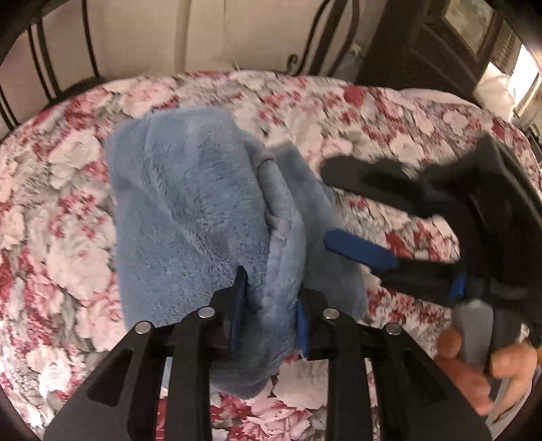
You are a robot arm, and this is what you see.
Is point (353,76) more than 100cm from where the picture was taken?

nope

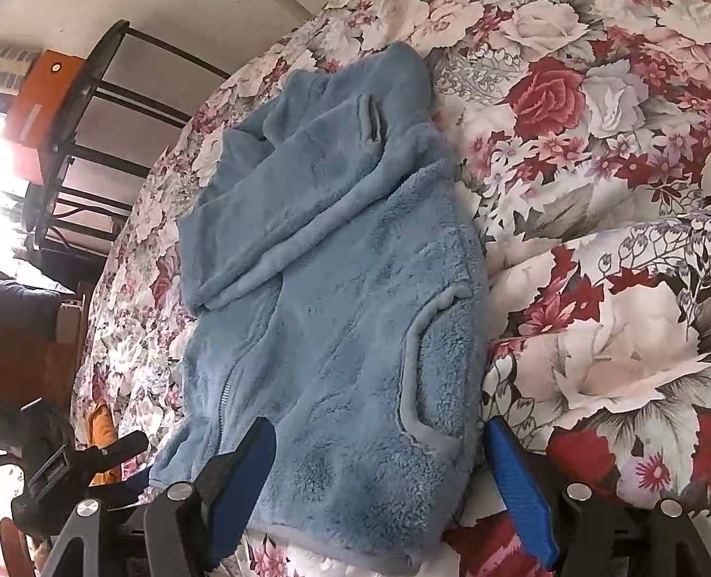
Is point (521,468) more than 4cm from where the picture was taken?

yep

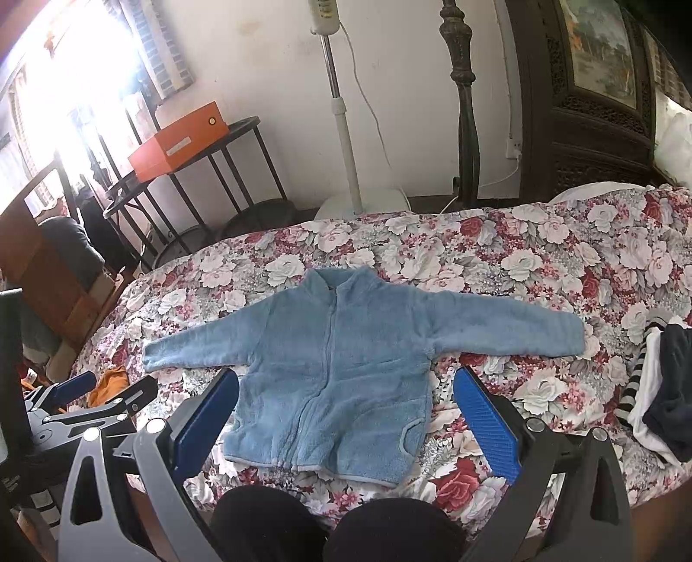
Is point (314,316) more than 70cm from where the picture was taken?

nope

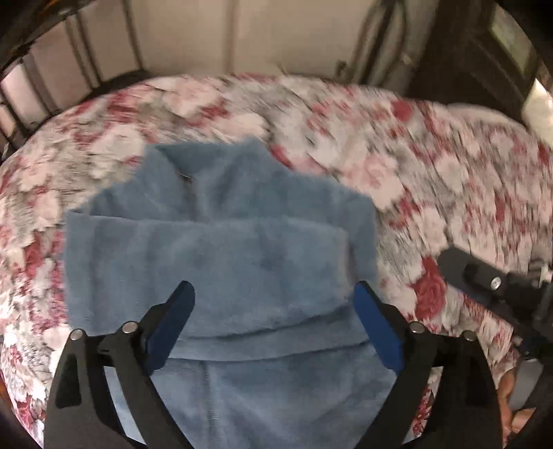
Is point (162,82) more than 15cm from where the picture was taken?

yep

